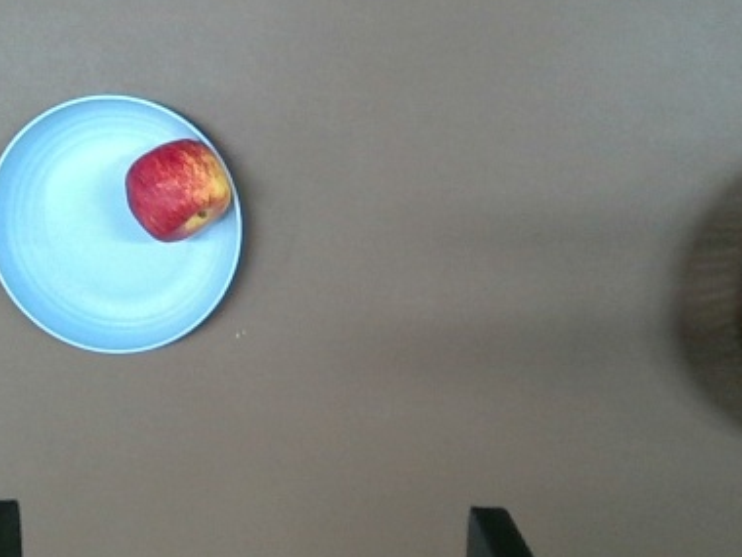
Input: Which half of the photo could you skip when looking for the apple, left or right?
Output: Right.
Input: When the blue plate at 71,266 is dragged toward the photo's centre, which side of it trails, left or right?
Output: Left.
